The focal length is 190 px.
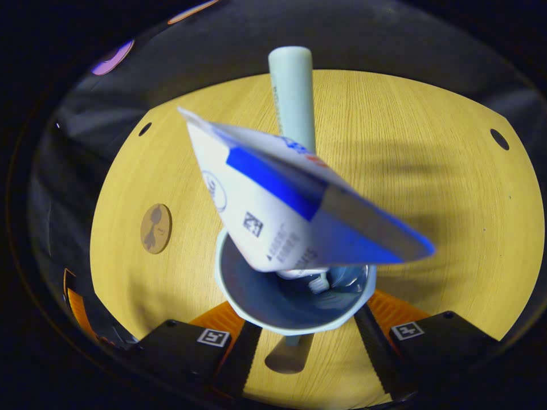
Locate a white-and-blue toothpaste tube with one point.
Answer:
[281, 221]

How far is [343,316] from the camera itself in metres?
0.060

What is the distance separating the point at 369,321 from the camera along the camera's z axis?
73 mm

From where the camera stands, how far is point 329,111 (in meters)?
0.219

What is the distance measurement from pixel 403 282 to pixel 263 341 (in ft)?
0.537

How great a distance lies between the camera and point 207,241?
8.12 inches

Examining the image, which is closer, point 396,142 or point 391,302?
point 391,302

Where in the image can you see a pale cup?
(258, 313)

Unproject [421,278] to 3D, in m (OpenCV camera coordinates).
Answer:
(0.141, 0.083, 0.120)

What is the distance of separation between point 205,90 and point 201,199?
0.355m

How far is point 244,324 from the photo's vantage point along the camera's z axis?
82 mm

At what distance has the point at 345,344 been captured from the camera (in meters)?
0.120

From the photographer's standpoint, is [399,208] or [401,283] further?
[399,208]

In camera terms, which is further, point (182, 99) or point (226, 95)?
point (182, 99)

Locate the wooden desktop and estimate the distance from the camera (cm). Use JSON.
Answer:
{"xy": [452, 228], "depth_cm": 12.2}

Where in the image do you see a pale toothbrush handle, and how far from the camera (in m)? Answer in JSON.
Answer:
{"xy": [293, 97], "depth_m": 0.055}

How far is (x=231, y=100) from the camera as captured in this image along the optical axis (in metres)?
0.297

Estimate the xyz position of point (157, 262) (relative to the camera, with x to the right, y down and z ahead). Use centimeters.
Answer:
(-18.2, 9.4, 22.5)

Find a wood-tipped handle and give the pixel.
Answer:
(289, 353)

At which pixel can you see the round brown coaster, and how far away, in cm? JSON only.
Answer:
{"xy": [156, 228], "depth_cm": 24.0}

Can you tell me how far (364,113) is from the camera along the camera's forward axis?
0.202 metres

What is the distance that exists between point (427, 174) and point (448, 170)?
0.037m

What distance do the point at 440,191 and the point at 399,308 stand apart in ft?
0.516
